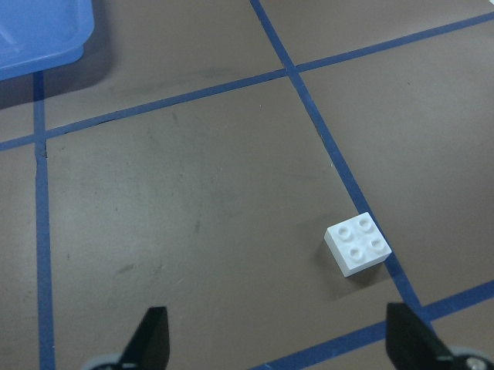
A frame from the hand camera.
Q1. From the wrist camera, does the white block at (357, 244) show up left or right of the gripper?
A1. Relative to my fingers, the white block at (357, 244) is on my right.

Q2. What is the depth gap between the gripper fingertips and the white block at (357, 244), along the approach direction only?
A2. Along the tool axis, the white block at (357, 244) sits beyond the tool tip by 8.1 centimeters.

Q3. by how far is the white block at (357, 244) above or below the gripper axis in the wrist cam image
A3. In the end effector frame, the vertical misalignment between the approach axis and the white block at (357, 244) is 0.9 centimeters up.

